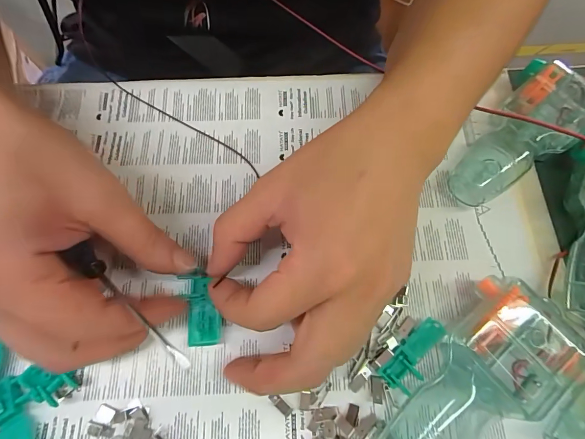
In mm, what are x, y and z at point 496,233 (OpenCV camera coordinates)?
(130, 9, 208)

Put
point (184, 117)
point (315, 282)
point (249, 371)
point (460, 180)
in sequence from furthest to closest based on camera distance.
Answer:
point (184, 117)
point (460, 180)
point (249, 371)
point (315, 282)

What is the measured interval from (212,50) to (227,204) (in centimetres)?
15.5

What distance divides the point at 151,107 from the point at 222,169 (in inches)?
2.88

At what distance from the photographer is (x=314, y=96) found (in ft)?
0.787

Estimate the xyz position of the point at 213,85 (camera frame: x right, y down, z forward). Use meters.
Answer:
(-0.058, -0.099, 0.240)

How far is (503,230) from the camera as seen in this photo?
0.688 feet

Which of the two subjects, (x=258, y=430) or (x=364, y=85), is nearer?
(x=258, y=430)

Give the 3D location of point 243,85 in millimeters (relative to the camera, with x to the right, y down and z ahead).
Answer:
(-36, -100, 242)

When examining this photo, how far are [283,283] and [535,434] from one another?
15.9 cm

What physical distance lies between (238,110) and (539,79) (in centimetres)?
20.5

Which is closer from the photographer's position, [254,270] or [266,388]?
[266,388]

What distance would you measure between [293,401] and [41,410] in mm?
133

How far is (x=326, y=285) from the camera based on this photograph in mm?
132

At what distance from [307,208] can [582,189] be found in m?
0.181

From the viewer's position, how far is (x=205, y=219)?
0.689 feet

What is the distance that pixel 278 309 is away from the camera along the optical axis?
14.3 centimetres

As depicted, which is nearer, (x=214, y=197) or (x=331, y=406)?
(x=331, y=406)

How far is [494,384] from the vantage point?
155mm

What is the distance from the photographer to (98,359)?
16.4 centimetres

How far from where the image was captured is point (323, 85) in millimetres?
243

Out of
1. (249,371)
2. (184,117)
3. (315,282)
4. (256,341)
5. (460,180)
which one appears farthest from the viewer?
(184,117)

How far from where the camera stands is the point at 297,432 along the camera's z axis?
6.81 inches
